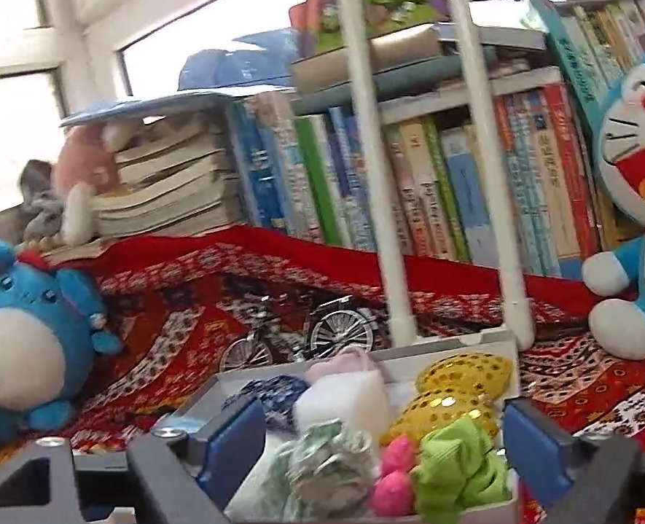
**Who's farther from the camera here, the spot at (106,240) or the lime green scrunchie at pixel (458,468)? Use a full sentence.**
Out of the spot at (106,240) and the lime green scrunchie at pixel (458,468), the one further from the camera is the spot at (106,240).

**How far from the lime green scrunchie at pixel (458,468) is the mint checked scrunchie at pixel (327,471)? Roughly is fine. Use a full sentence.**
The lime green scrunchie at pixel (458,468) lies at a distance from the mint checked scrunchie at pixel (327,471) of about 7 cm.

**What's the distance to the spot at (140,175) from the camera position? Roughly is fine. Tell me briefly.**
The spot at (140,175) sits 64 cm from the camera.

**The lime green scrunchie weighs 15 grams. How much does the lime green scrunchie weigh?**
15 grams

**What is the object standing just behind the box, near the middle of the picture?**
It is a small black model bicycle.

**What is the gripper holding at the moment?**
Nothing, its jaws are open.

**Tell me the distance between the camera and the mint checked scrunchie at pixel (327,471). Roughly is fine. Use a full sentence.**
The estimated depth of the mint checked scrunchie at pixel (327,471) from the camera is 28 cm.

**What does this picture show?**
A robot gripper faces an open box of colorful hair accessories and soft items on a red patterned cloth, with a model bicycle, plush toys and rows of books behind it.

